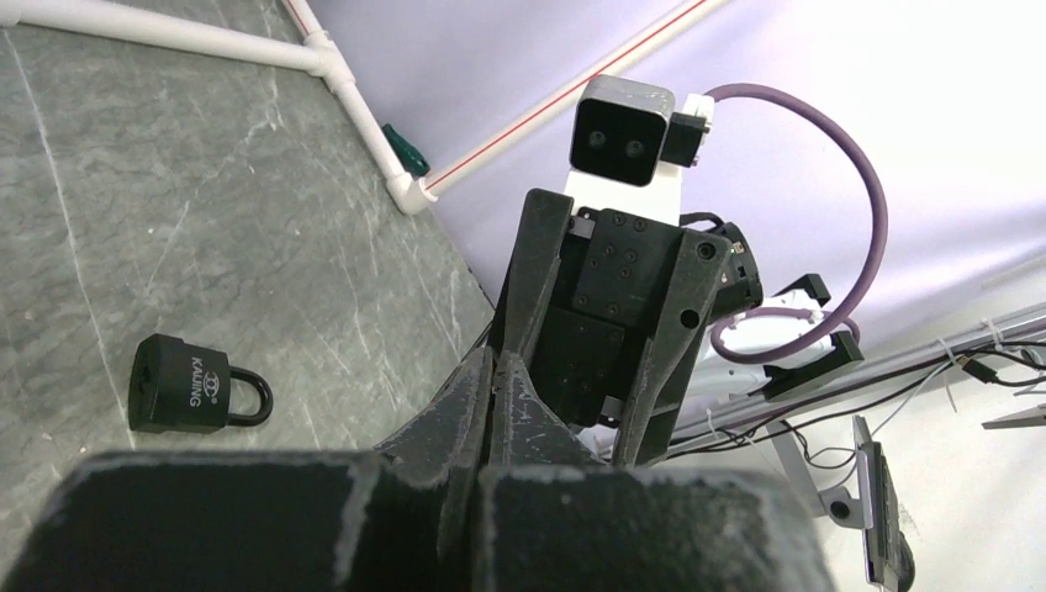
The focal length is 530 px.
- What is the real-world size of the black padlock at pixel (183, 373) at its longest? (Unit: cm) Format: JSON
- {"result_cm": 8.4}
